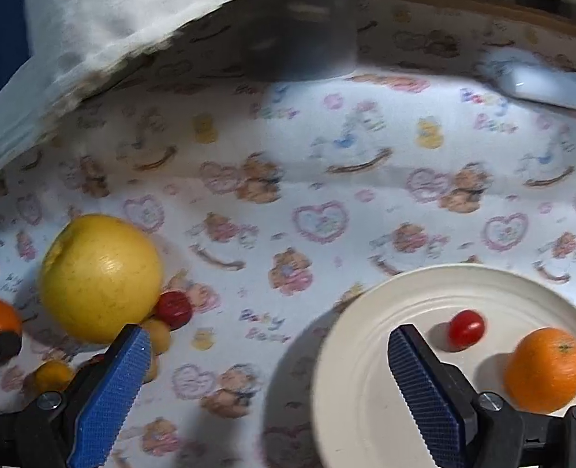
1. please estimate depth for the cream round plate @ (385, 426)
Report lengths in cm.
16.0 centimetres
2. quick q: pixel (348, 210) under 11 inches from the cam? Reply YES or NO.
YES
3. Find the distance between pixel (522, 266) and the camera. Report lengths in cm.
22.4 centimetres
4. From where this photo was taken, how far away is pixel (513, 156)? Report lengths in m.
0.180 metres
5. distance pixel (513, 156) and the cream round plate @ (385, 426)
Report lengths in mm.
171 millimetres
